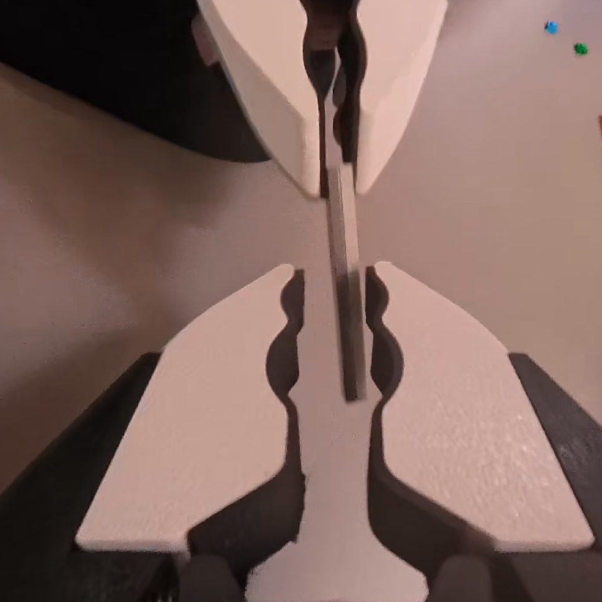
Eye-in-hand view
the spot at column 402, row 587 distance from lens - 18.4 centimetres
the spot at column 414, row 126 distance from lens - 29.2 centimetres
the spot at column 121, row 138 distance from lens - 24.3 centimetres
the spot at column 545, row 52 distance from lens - 35.9 centimetres
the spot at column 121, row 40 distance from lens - 24.2 centimetres
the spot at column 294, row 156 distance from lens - 12.8 centimetres
